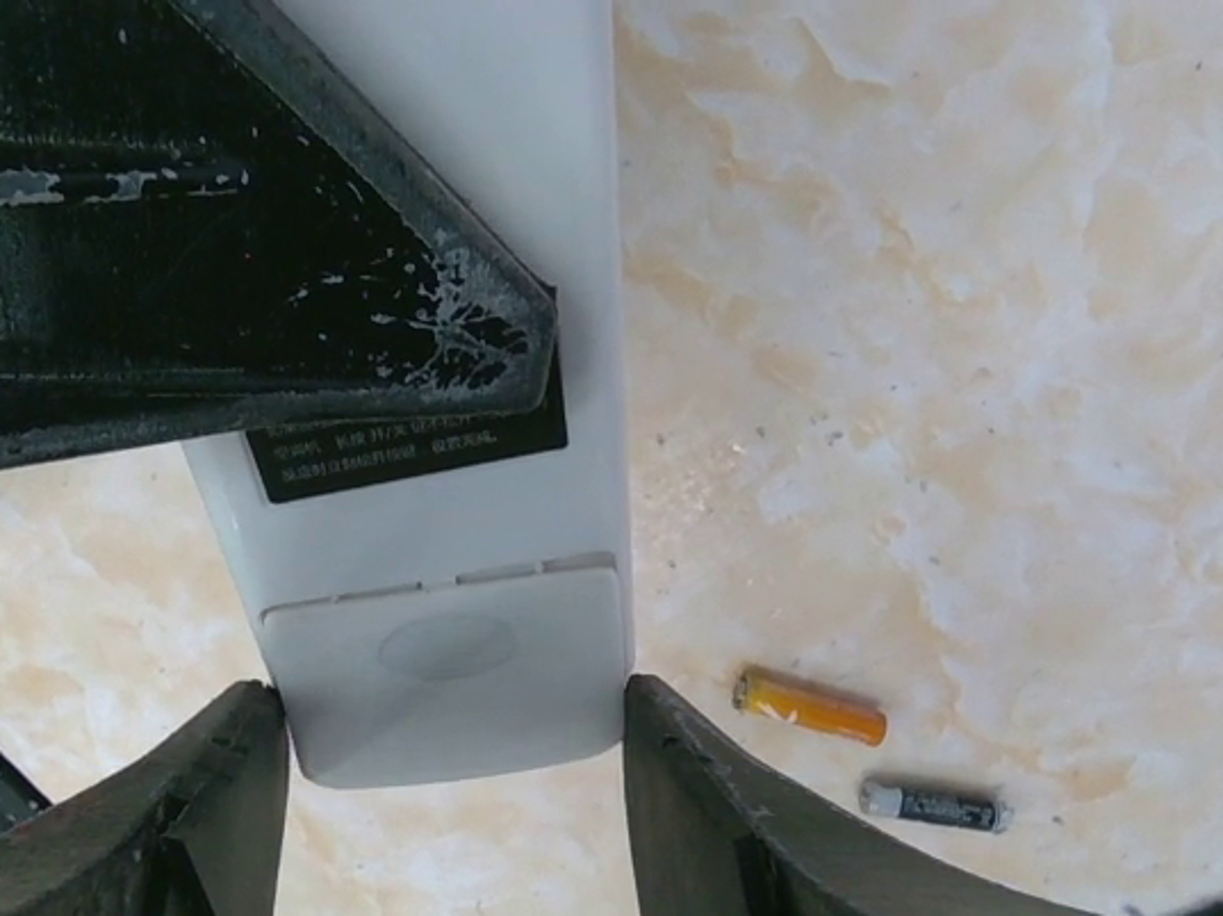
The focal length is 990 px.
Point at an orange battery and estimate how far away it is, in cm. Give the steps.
Location: (777, 696)
Opposite edges: (736, 684), (883, 730)
Size in the image = √((883 - 736)² + (730 - 684)²) = 154 px
Actual size ≈ 4.4 cm
Depth = focal length × actual size / size in the image = 990 × 4.4 / 154 = 28.3 cm
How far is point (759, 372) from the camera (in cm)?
25.2
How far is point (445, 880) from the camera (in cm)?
32.2
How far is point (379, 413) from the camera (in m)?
0.100
